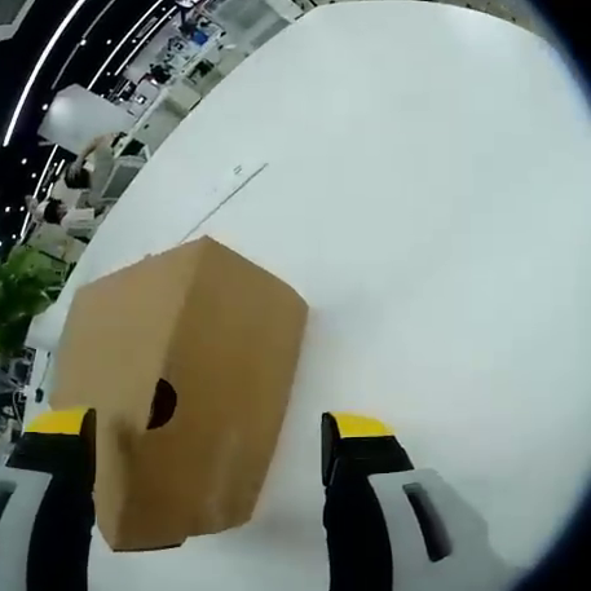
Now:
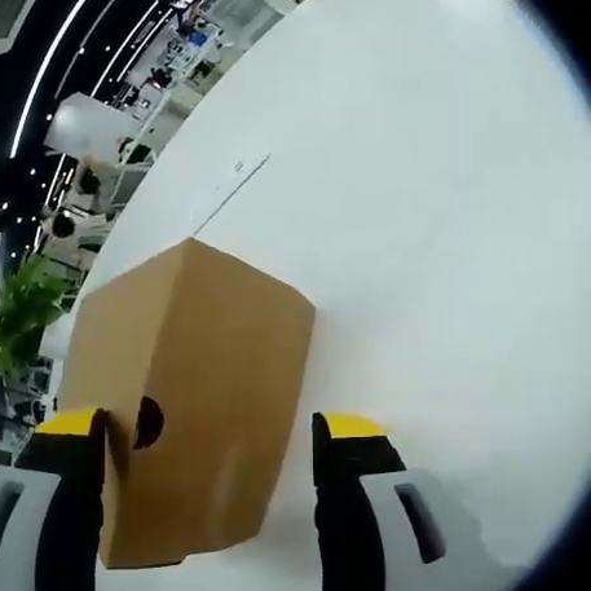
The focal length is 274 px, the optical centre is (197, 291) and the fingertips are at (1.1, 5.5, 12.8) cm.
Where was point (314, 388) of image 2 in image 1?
[307, 384]
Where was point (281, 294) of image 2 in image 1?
[280, 293]
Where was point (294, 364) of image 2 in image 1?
[287, 360]
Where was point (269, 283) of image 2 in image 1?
[272, 282]
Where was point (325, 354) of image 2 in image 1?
[315, 353]
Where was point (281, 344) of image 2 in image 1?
[277, 342]
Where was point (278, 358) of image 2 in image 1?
[274, 356]
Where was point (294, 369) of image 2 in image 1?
[286, 365]
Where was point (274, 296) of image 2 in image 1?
[274, 295]
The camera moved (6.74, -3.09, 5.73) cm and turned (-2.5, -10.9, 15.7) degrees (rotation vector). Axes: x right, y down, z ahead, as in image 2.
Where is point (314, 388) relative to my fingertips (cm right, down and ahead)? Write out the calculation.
Same point in image 1: (307, 384)
Lens distortion: too large to triangulate
Depth ~ 13.5 cm
Right of the camera ~ 6.5 cm
Down from the camera ~ 5.4 cm
Offset = (right, down, depth) - fingertips = (6.5, 5.4, 13.5) - (1.1, 5.5, 12.8) = (5.4, -0.1, 0.7) cm
Between the fingers? no
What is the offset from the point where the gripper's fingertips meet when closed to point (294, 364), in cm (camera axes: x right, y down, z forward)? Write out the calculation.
Same point in image 1: (287, 360)
Lens distortion: small
With the camera's turn undone = (287, 360) rotated by (2.5, 10.9, -15.7) degrees = (363, 317)
Shift in x = 363 - 294 = 69 px
Pixels from centre = 363 - 197 = 166 px
Depth = (focal length * move right - pixels from centre * move ahead) / shift = (274 * 6.74 - 166 * 5.73) / 69 = (1846.76 - 951.18) / 69 = 895.58 / 69 = 13.0 cm
Right of the camera ~ 4.9 cm
Down from the camera ~ 3.7 cm
Offset = (right, down, depth) - fingertips = (4.9, 3.7, 13.0) - (1.1, 5.5, 12.8) = (3.8, -1.8, 0.2) cm
Between the fingers? no
